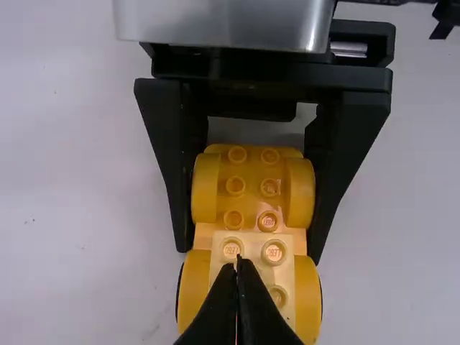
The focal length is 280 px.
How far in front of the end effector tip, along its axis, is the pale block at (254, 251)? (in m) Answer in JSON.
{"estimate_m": 0.016}
